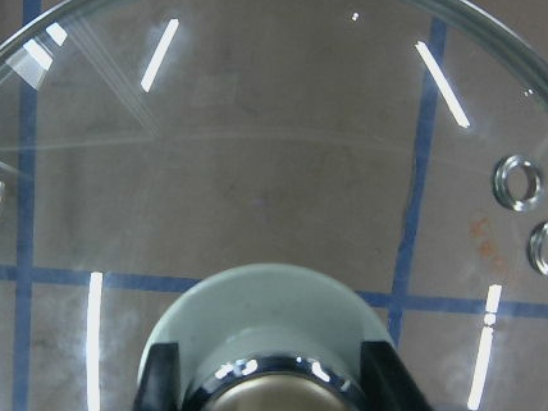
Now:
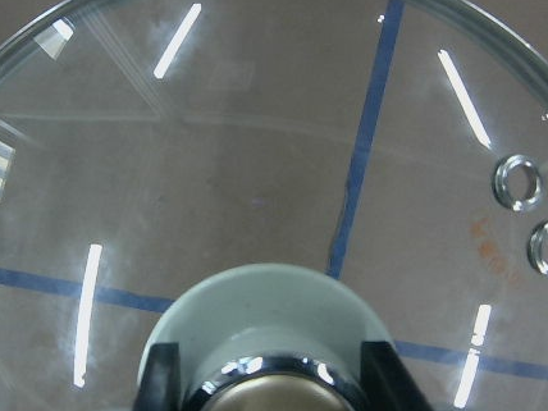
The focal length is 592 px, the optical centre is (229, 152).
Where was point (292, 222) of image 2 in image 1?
[366, 196]
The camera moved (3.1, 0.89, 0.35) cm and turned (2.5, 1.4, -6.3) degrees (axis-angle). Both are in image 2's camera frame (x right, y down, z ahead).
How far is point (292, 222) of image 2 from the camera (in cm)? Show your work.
In image 1: (366, 196)
Lens distortion: small
With the camera's turn undone = (366, 196) rotated by (-2.5, -1.4, 6.3) degrees = (344, 236)
Shift in x = 344 - 292 = 52 px
Pixels from centre = 344 - 229 = 115 px
Depth = (focal length · move right - pixels from centre · move ahead) / shift = (592 · 3.1 - 115 · 0.35) / 52 = (1835.2 - 40.25) / 52 = 1794.95 / 52 = 34.5 cm
